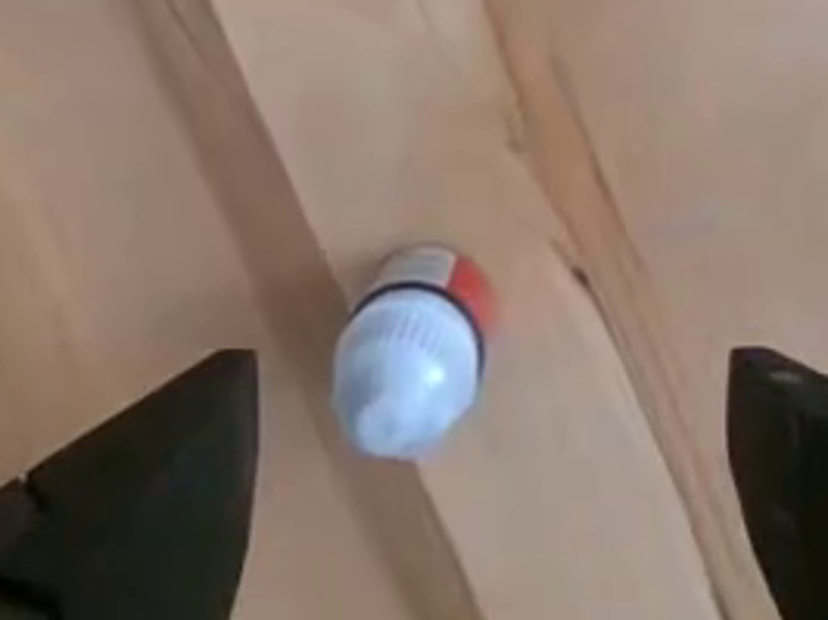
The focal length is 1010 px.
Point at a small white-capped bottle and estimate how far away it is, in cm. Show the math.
Location: (409, 347)
Edges: (339, 338), (480, 365)
Apparent size = √((480 - 339)² + (365 - 338)²) = 144 px
Real size ≈ 1.7 cm
Depth = focal length · real size / apparent size = 1010 · 1.7 / 144 = 11.9 cm
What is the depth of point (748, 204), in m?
0.143
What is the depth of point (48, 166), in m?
0.155
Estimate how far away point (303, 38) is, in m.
0.147
